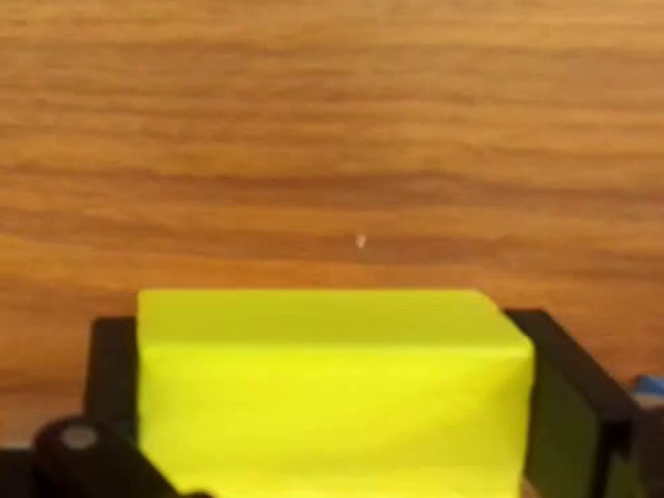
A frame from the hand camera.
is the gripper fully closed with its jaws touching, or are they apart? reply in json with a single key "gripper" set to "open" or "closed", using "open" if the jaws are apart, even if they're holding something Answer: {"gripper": "open"}
Estimate how far from the lens the spot at column 574, row 166 is. Answer: roughly 0.225 m
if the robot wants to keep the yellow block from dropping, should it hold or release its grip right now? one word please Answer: hold
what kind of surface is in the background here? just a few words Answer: a brown wood-grain surface
Looking at this photo, what's the depth of the topmost yellow block at column 336, row 431? Answer: roughly 0.158 m
Depth ordering question: the spot at column 182, row 378 in front of the spot at column 373, row 270 relative to the camera? Answer: yes
